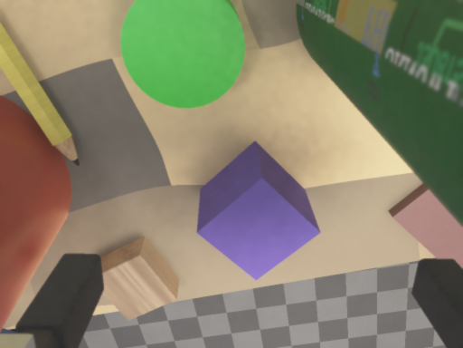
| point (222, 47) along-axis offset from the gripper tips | 0.032 m |
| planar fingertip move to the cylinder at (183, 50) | 0.022 m to the left, then 0.057 m up |
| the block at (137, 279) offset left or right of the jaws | 0.047 m to the left |
